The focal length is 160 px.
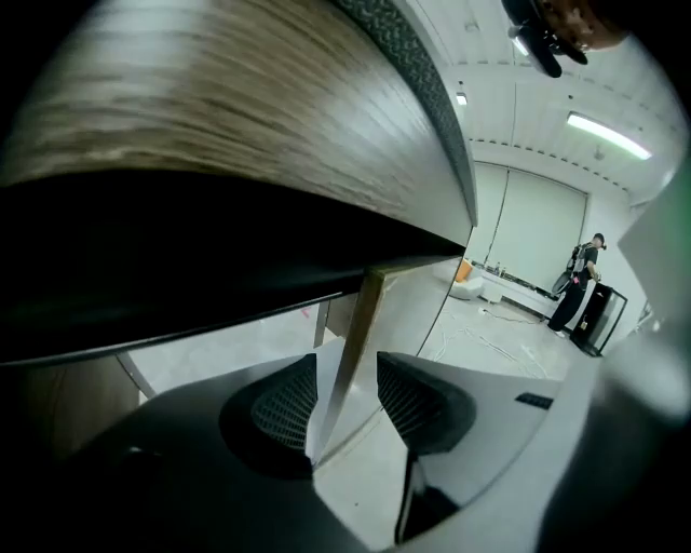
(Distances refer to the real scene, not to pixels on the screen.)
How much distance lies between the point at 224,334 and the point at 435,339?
1.393 m

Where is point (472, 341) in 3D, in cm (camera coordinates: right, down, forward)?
(105.0, 57.9, 113.5)

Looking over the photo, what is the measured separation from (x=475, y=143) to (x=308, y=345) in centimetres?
457.3

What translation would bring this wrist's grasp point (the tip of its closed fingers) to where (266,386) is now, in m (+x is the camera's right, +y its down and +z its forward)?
(-0.044, -0.004, -0.051)

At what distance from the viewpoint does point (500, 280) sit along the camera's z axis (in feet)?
7.248

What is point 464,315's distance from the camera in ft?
5.197

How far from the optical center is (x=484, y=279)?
7.379ft

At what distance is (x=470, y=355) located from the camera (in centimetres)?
95.9

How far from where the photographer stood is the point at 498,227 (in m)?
2.476

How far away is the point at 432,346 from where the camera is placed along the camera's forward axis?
1.020 m

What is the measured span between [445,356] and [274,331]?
43.34 inches

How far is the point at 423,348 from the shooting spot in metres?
0.986

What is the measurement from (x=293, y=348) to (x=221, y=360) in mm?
359

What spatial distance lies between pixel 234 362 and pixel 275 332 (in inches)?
11.47

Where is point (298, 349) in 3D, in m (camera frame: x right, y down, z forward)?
(-0.267, 0.403, 0.804)

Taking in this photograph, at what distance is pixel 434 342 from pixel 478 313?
1.187 metres

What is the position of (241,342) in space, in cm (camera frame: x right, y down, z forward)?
(-56.2, 36.2, 72.7)

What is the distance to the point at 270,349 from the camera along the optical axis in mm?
748

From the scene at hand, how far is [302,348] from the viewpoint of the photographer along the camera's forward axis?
0.817m
